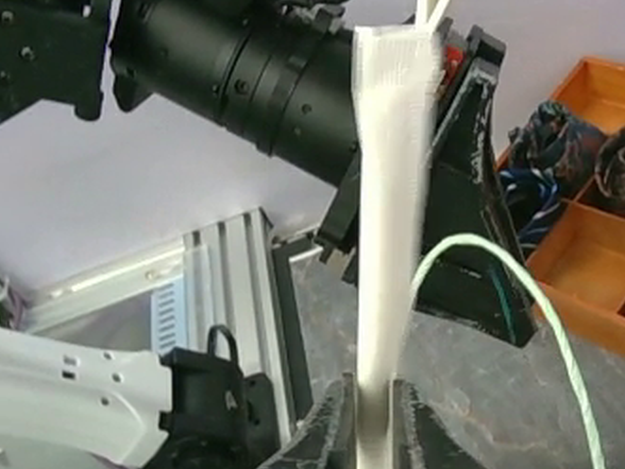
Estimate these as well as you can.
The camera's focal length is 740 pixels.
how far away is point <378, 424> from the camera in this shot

5.1 inches.

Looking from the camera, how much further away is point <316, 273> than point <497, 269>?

17.0 inches.

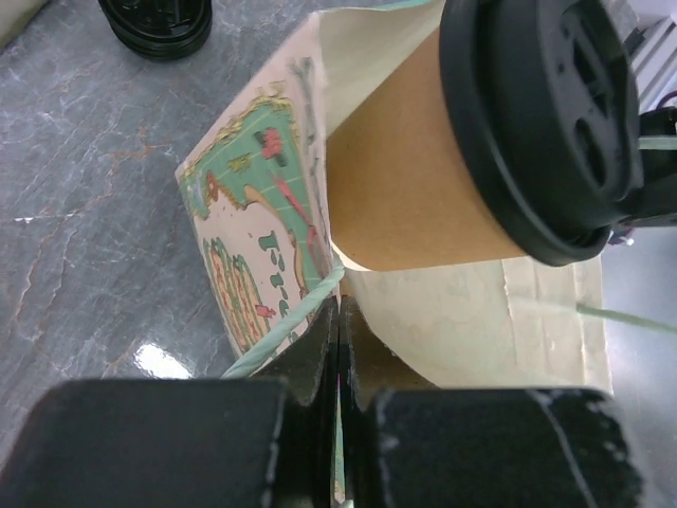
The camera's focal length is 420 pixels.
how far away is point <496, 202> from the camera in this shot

4.0 inches.

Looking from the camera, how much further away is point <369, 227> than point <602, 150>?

1.5 inches.

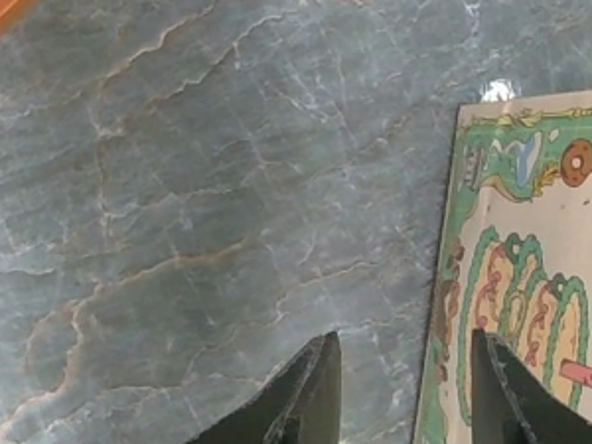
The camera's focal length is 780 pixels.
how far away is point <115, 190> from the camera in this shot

13.8 inches.

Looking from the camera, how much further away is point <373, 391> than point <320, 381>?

11.2 inches.

